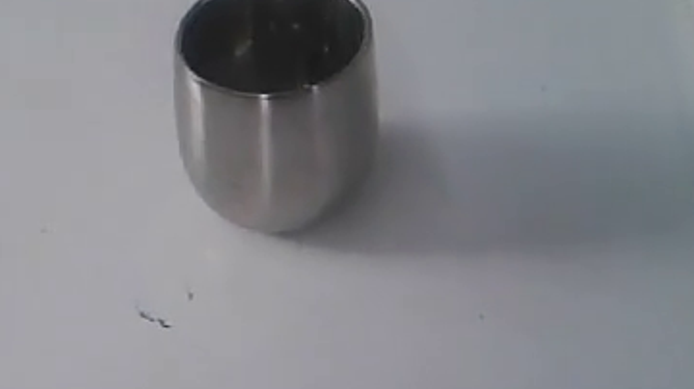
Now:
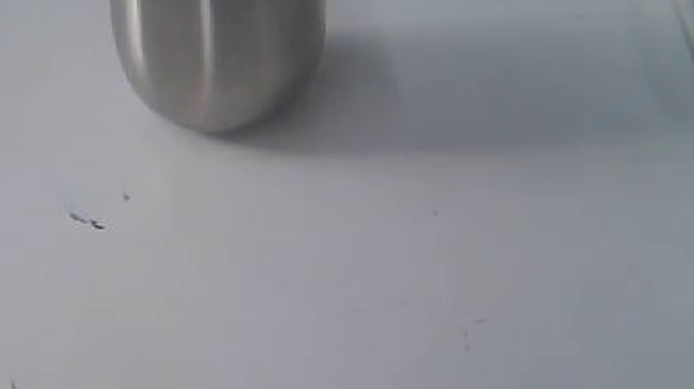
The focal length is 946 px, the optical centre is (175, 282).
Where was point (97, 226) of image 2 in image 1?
[164, 324]
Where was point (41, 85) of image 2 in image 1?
[108, 177]
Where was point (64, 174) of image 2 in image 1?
[133, 272]
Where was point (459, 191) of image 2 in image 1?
[506, 295]
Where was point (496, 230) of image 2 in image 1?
[541, 336]
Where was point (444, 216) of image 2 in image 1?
[491, 321]
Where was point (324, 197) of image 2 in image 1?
[378, 299]
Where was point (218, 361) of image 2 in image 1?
out of view
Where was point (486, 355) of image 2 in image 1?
out of view
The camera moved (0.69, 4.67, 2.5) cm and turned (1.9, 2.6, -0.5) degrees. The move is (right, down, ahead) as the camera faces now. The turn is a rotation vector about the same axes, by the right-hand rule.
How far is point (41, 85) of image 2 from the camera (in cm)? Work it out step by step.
Same point in image 1: (108, 177)
Lens distortion: small
Corrected for the turn = (108, 177) rotated by (-1.9, -2.6, 0.5) degrees = (66, 208)
Parallax in y = 208 - 85 = 123 px
Pixels from centre = 208 - 282 = -74 px
Depth = (focal length * move down - pixels from centre * move ahead) / parallax = (946 * 4.67 - (-74) * 2.5) / 123 = (4417.82 - (-185)) / 123 = 4602.82 / 123 = 37.4 cm
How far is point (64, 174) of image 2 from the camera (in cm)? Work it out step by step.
Same point in image 1: (133, 272)
Lens distortion: small
Corrected for the turn = (133, 272) rotated by (-1.9, -2.6, 0.5) degrees = (90, 303)
Parallax in y = 303 - 174 = 129 px
Pixels from centre = 303 - 282 = 21 px
Depth = (focal length * move down - pixels from centre * move ahead) / parallax = (946 * 4.67 - 21 * 2.5) / 129 = (4417.82 - 52.5) / 129 = 4365.32 / 129 = 33.8 cm
